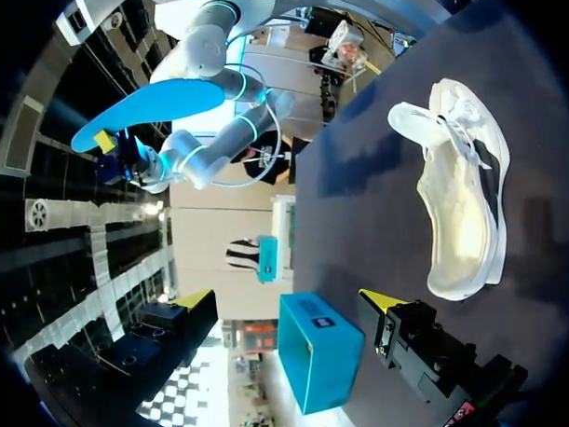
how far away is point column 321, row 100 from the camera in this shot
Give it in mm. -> It's about 2356 mm away.
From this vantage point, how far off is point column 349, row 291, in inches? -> Point column 349, row 291 sits about 19.3 in away.
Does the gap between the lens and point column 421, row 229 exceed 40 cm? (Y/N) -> N
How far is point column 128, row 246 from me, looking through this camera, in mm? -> 4535 mm or so.
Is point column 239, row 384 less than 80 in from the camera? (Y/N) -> N
